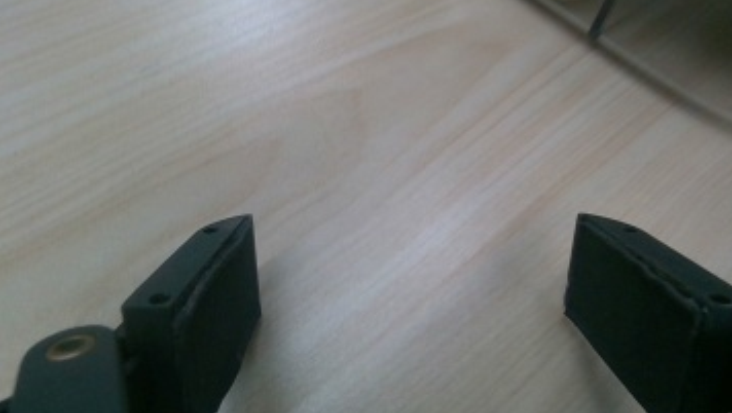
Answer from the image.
the spot at <687, 233> distance to camera (inches): 4.7
the spot at <463, 29> observed depth (inches): 6.2
range to the spot at <356, 298> (inches): 4.3
far object the spot at <587, 44> vs the spot at <272, 202>: spot at <587, 44>
the spot at <270, 9> depth estimate (inches): 6.3
